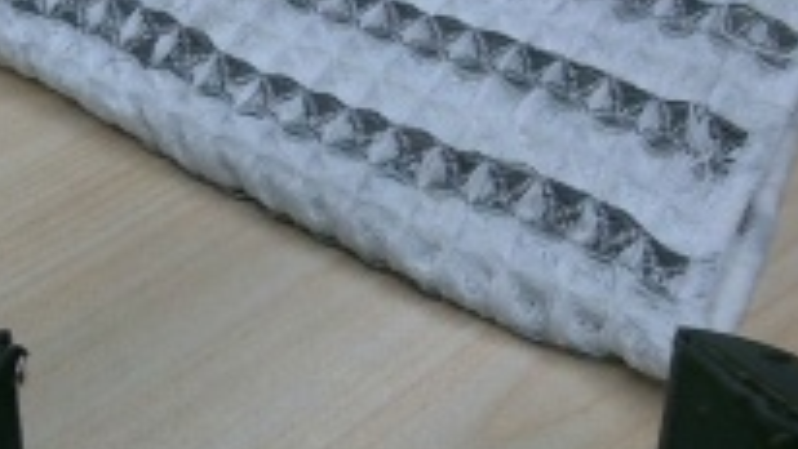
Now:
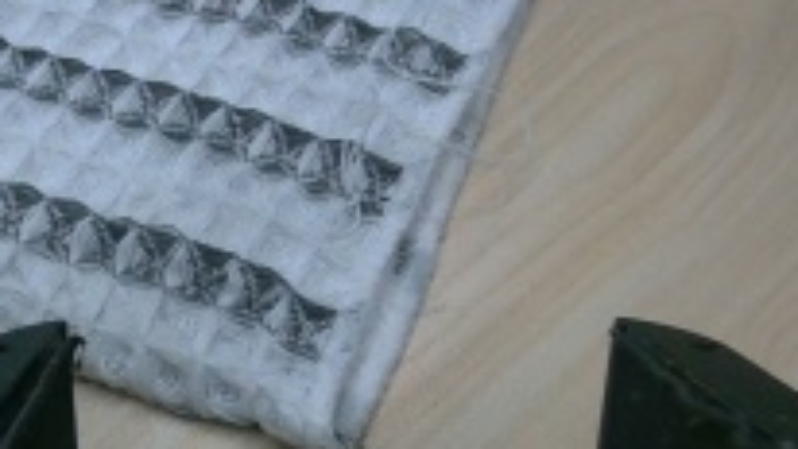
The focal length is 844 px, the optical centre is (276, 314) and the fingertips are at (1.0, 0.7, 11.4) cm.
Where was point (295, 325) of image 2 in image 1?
[647, 268]
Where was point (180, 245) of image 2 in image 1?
[533, 181]
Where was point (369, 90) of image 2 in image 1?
[709, 58]
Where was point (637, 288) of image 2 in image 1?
out of view
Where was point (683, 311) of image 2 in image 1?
out of view
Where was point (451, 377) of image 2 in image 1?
[795, 336]
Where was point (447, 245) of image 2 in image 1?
[784, 212]
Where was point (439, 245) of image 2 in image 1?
[778, 211]
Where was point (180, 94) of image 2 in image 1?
[515, 45]
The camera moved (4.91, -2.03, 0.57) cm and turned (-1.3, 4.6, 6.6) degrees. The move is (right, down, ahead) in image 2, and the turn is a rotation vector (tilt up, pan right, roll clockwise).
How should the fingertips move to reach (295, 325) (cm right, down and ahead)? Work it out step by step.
Same point in image 1: (647, 268)
Lens distortion: small
With the camera's turn undone = (647, 268) rotated by (1.3, -4.6, -6.6) degrees = (561, 213)
Parallax in x = 561 − 295 = 266 px
Pixels from centre = 561 − 276 = 285 px
Depth = (focal length × move right − pixels from centre × move ahead) ÷ parallax = (844 × 4.91 − 285 × 0.57) ÷ 266 = (4144.04 − 162.45) ÷ 266 = 3981.59 ÷ 266 = 15.0 cm
Right of the camera = (x − centre x) × depth ÷ focal length = (295 − 276) × 15.0 ÷ 844 = 0.3 cm
Down from the camera = (y − centre y) × depth ÷ focal length = (325 − 314) × 15.0 ÷ 844 = 0.2 cm
Offset = (right, down, depth) − fingertips = (0.3, 0.2, 15.0) − (1.0, 0.7, 11.4) = (-0.7, -0.5, 3.6) cm
Is that point where the fingertips would close? no
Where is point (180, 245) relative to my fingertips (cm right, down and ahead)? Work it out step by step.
Same point in image 1: (533, 181)
Lens distortion: small
With the camera's turn undone = (533, 181) rotated by (1.3, -4.6, -6.6) degrees = (444, 140)
Parallax in x = 444 − 180 = 264 px
Pixels from centre = 444 − 276 = 168 px
Depth = (focal length × move right − pixels from centre × move ahead) ÷ parallax = (844 × 4.91 − 168 × 0.57) ÷ 264 = (4144.04 − 95.76) ÷ 264 = 4048.28 ÷ 264 = 15.3 cm
Right of the camera = (x − centre x) × depth ÷ focal length = (180 − 276) × 15.3 ÷ 844 = -1.7 cm
Down from the camera = (y − centre y) × depth ÷ focal length = (245 − 314) × 15.3 ÷ 844 = -1.3 cm
Offset = (right, down, depth) − fingertips = (-1.7, -1.3, 15.3) − (1.0, 0.7, 11.4) = (-2.7, -2.0, 3.9) cm
Is that point where the fingertips would close? no
